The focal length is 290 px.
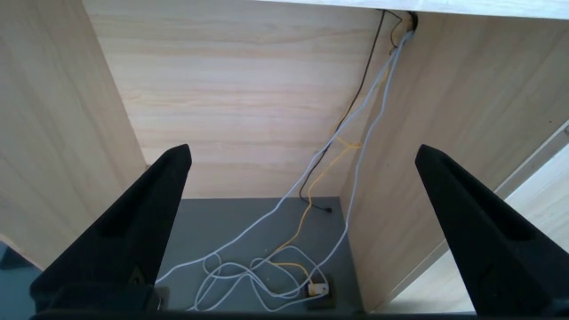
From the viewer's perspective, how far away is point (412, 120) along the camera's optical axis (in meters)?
0.690

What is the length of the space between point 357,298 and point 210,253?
509 millimetres

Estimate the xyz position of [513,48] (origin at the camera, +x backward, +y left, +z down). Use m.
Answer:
(-0.441, -0.336, -0.177)

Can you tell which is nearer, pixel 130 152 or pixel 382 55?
pixel 382 55

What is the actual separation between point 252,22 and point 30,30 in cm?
40.6

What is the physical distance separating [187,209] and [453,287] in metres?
0.872

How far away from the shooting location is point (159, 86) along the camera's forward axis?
0.784 m

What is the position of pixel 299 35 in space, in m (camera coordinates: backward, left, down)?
(-0.711, -0.034, -0.318)

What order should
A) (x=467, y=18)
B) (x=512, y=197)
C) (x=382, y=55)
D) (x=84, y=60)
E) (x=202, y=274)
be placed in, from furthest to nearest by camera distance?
1. (x=202, y=274)
2. (x=382, y=55)
3. (x=84, y=60)
4. (x=467, y=18)
5. (x=512, y=197)

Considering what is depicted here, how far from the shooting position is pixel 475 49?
20.02 inches

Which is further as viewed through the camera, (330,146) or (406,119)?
(330,146)

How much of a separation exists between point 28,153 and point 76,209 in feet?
0.533

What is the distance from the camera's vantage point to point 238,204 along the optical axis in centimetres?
113.6

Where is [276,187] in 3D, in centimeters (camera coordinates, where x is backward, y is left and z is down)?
(-112.8, 3.3, 7.2)

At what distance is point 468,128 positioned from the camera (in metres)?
0.524

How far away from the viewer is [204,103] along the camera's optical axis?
832 millimetres

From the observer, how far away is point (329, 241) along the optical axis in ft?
3.529

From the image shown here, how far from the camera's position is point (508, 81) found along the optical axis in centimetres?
44.7

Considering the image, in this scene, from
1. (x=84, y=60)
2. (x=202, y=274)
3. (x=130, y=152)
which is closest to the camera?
(x=84, y=60)

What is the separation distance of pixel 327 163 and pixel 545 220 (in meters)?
0.626

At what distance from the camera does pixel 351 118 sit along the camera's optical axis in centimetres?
89.9

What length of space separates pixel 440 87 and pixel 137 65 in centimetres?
69.6

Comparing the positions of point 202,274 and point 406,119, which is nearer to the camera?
point 406,119
